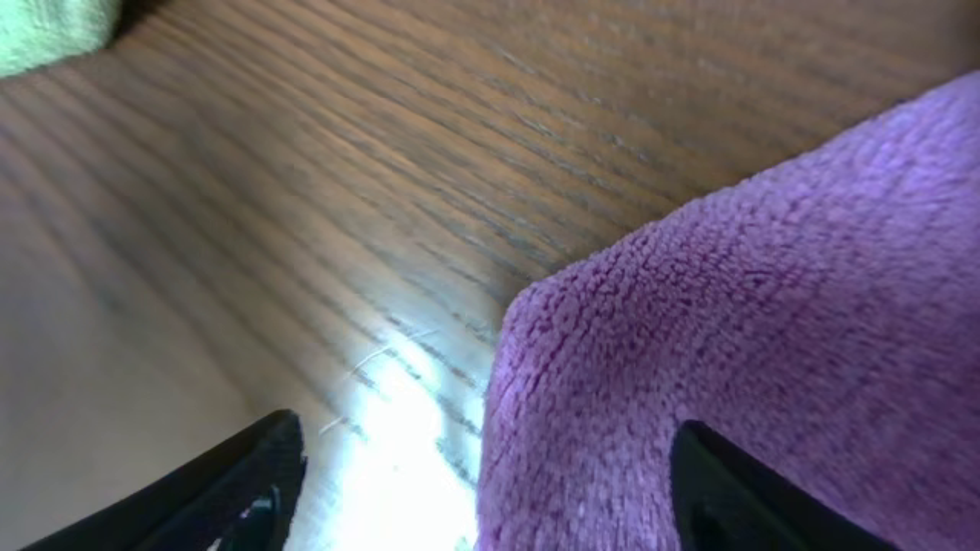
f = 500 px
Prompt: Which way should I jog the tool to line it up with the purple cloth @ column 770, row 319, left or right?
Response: right

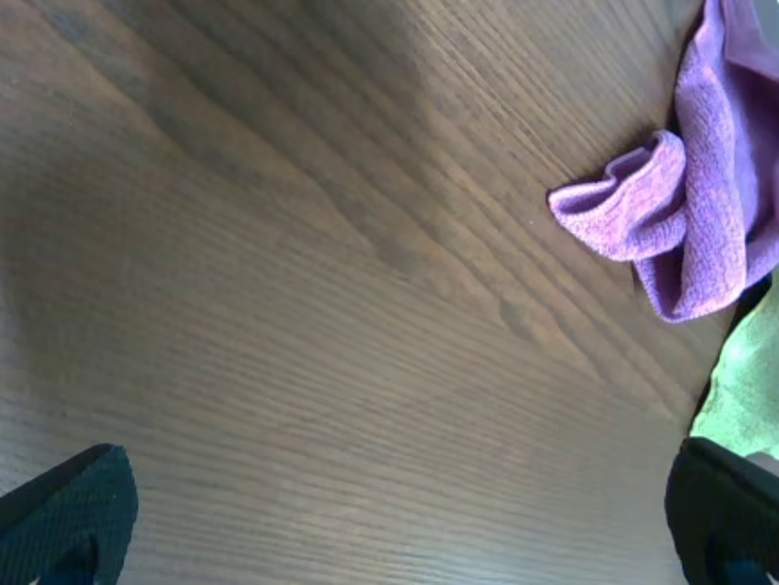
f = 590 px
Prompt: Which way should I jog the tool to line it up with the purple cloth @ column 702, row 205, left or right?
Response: right

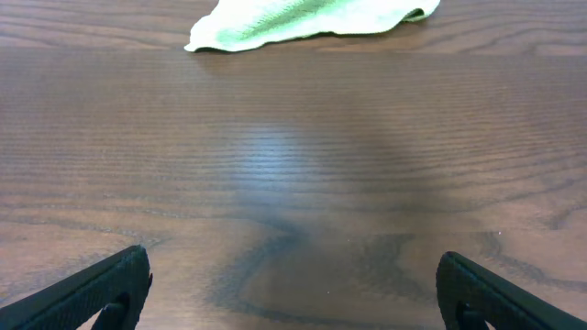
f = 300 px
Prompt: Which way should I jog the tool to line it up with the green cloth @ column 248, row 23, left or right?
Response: left

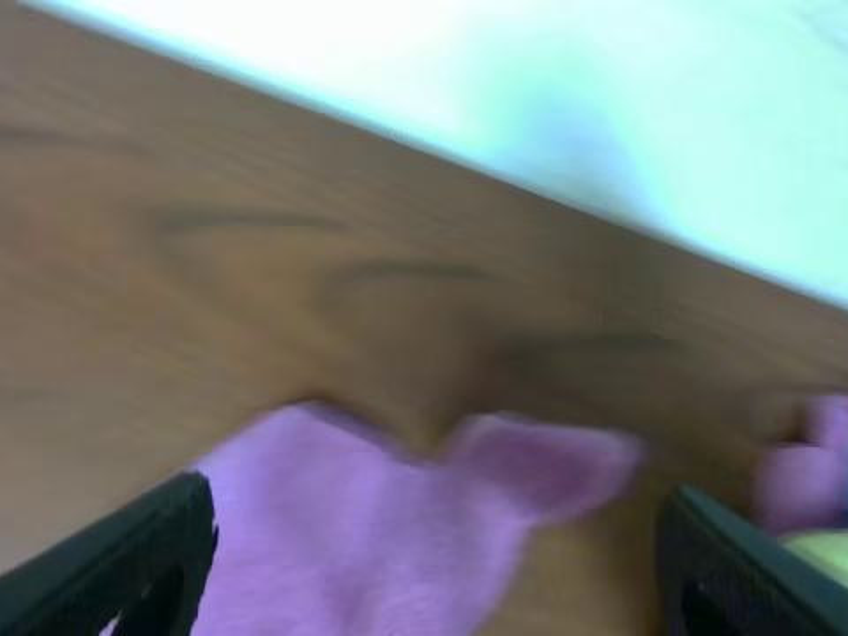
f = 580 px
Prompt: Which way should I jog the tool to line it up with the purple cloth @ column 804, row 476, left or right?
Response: right

